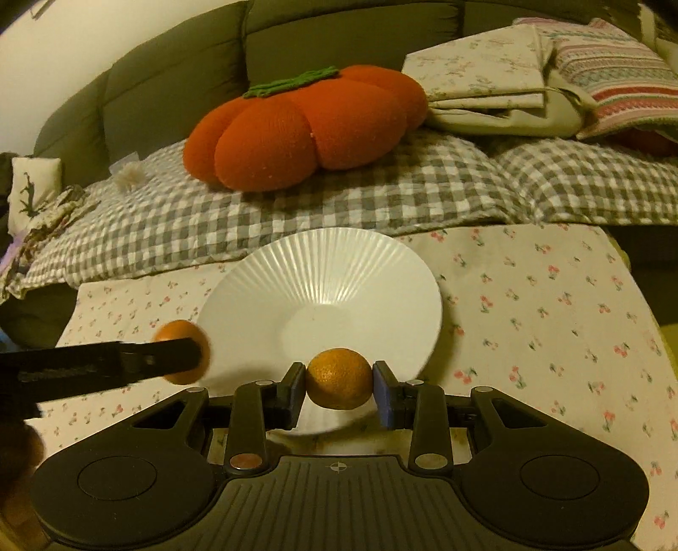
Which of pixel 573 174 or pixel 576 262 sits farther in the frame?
pixel 573 174

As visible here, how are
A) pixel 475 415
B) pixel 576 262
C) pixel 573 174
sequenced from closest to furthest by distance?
pixel 475 415, pixel 576 262, pixel 573 174

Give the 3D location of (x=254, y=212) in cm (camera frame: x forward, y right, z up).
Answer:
(37.7, -10.7, 10.1)

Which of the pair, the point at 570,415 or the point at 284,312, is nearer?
the point at 570,415

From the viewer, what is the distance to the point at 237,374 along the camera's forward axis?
24.3cm

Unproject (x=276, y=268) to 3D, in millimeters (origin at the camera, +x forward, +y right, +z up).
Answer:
(318, -65, 26)

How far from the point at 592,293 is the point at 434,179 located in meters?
0.23

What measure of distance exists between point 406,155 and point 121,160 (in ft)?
1.86

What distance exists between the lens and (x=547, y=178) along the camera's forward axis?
32.5 cm

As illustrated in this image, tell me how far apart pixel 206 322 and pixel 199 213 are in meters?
0.19

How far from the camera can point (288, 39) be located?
62.5cm

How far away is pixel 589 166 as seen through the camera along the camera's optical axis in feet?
1.02

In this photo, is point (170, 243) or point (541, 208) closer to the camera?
point (541, 208)

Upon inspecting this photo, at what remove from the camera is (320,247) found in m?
0.32

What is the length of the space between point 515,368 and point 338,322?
6.31 inches

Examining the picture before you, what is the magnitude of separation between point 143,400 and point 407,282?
0.940 feet

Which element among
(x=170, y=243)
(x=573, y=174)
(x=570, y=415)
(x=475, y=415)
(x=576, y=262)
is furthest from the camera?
(x=170, y=243)

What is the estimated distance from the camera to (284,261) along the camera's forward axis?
32.1 cm

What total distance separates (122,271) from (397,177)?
429mm

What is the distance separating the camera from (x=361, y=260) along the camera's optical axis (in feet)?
0.99

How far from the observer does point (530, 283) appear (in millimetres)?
270

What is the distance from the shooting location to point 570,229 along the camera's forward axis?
0.924ft

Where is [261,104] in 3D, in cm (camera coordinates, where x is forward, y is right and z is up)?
(33.7, -9.8, 23.7)
